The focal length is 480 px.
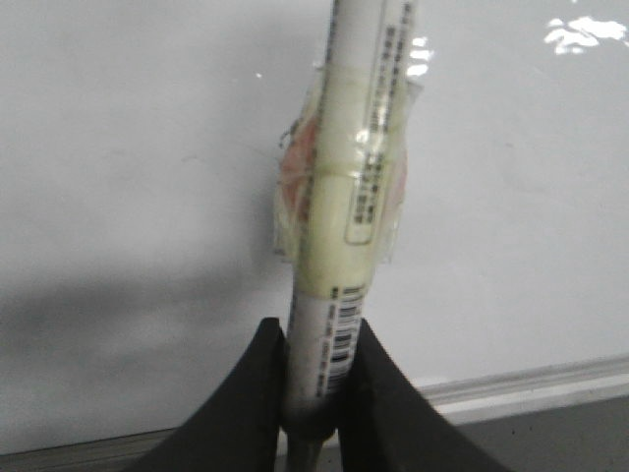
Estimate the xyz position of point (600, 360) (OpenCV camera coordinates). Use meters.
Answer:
(0.120, 0.061, 0.206)

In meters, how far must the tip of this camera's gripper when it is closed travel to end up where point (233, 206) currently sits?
0.059

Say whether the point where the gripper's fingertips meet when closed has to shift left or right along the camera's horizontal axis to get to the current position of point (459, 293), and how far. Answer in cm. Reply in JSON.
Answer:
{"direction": "right", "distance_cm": 5.4}

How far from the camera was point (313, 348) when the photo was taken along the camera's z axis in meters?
0.095

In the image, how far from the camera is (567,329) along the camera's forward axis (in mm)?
197

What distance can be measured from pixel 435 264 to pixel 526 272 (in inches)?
1.43

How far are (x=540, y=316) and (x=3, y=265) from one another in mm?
191

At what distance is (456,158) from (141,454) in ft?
0.522

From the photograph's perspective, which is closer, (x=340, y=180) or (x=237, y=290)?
(x=340, y=180)

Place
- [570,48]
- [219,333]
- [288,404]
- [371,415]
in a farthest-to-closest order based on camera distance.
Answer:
[219,333], [570,48], [288,404], [371,415]

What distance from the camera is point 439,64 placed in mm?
148

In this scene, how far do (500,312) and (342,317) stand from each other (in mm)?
117

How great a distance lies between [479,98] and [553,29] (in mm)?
29

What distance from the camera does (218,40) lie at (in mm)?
137

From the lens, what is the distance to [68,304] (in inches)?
6.31

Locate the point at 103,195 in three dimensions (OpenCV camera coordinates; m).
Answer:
(-0.064, -0.006, 0.149)

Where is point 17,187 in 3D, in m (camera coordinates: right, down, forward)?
(-0.088, -0.009, 0.144)

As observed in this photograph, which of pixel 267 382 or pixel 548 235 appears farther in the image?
pixel 548 235

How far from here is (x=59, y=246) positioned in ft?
0.501

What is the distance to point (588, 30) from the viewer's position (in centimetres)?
15.1

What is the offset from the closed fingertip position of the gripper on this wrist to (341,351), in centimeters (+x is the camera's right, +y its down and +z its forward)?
(0.6, -0.6, -2.0)

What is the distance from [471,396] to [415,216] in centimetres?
8.6

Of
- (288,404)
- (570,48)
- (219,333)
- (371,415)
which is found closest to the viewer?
(371,415)

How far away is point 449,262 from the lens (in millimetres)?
176

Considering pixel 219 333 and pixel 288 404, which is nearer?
pixel 288 404

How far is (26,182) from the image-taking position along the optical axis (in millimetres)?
144

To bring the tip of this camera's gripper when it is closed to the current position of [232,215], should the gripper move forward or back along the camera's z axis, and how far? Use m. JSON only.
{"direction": "forward", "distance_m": 0.041}
